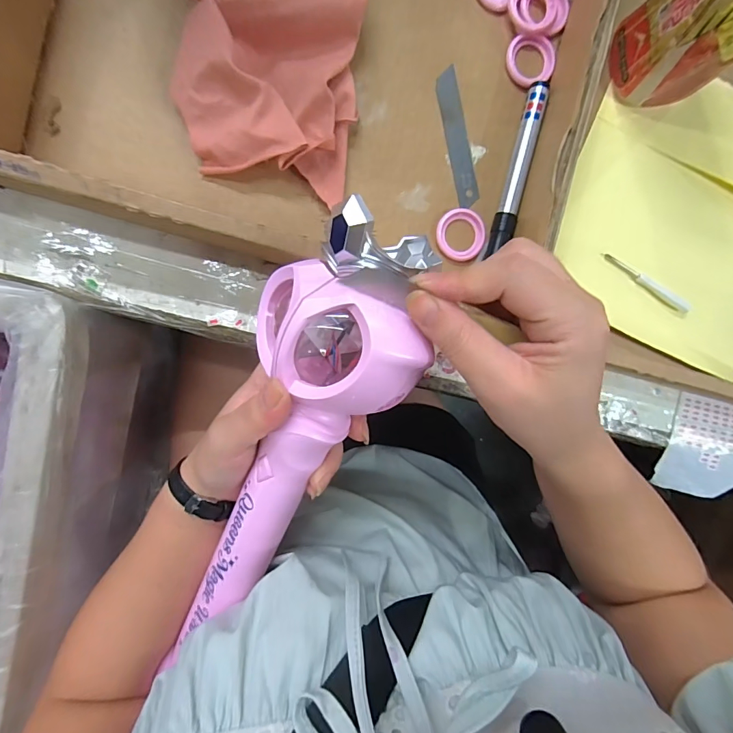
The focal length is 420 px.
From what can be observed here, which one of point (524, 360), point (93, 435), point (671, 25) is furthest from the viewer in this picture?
point (93, 435)

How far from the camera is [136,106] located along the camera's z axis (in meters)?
0.28

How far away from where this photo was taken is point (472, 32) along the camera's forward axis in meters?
0.31

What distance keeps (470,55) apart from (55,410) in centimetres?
37.5

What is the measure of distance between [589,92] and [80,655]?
1.637 ft

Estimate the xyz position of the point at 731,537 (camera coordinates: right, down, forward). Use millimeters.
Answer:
(606, 284, 694)

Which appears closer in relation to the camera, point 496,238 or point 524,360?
point 524,360

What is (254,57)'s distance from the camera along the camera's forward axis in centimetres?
27.2

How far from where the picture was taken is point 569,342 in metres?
0.17

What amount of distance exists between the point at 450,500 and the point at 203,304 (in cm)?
28.1

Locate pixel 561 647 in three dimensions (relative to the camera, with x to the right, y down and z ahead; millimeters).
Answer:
(100, 143, 213)

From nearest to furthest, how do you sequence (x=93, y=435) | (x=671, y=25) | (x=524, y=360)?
(x=524, y=360) < (x=671, y=25) < (x=93, y=435)

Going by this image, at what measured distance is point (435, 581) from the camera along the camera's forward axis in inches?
12.27

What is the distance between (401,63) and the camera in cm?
30.0

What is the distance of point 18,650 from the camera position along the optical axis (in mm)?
273

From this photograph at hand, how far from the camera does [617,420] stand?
1.174ft

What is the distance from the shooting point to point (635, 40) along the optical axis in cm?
29.5

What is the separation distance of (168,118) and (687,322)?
430mm

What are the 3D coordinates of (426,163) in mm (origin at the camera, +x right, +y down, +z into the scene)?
(44, -149, 306)

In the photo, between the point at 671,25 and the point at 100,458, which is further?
the point at 100,458

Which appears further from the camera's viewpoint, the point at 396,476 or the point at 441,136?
the point at 396,476

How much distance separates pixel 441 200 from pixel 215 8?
0.18 m

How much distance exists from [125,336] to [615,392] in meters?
0.43
